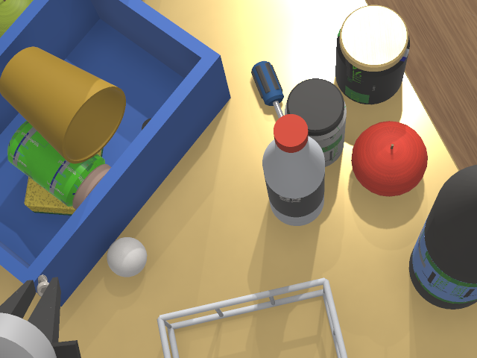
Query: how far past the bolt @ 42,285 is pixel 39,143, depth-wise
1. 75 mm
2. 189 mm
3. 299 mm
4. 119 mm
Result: 2
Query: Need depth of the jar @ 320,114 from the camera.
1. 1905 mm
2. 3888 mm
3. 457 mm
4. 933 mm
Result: 4
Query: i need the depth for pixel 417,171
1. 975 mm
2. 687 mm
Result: 1
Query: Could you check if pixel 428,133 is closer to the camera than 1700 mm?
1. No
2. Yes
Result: 2
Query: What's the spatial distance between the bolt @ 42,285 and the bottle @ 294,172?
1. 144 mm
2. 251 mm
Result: 2
